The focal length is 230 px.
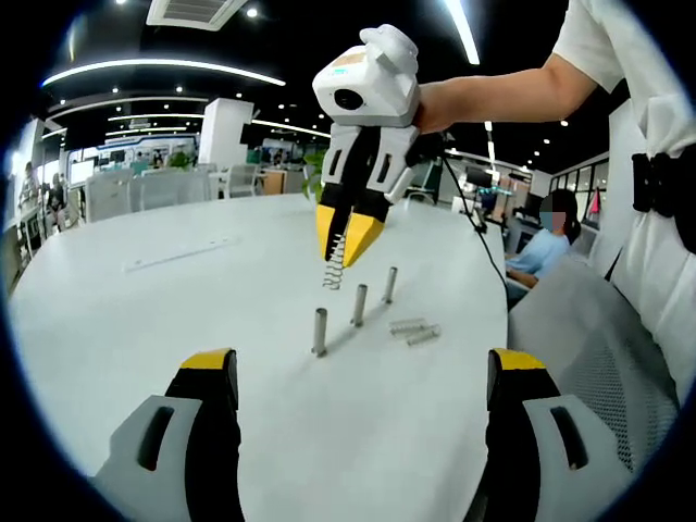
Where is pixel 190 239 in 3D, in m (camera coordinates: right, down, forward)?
(-0.414, -0.036, 0.461)

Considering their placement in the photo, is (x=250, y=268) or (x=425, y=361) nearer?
(x=425, y=361)

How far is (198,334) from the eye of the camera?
213 mm

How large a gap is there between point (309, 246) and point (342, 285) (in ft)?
0.620

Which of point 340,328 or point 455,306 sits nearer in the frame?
point 340,328

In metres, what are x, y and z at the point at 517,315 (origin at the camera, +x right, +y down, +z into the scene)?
(0.287, 0.111, 0.334)

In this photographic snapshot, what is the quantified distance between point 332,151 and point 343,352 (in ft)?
0.691

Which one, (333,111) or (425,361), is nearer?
(333,111)

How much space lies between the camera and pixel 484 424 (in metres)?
0.153

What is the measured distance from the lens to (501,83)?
16.4cm

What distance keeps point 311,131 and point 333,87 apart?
22.023 ft

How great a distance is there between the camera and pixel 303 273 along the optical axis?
0.409 meters

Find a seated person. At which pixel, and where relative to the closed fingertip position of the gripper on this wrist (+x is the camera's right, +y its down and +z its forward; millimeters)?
[544, 245], offset (978, -107, 807)

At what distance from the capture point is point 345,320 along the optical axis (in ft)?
0.988

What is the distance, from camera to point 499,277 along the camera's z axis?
532 mm

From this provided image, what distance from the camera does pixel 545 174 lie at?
4372 mm

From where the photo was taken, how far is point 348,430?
0.497ft

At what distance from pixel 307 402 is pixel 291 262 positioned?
1.004 ft
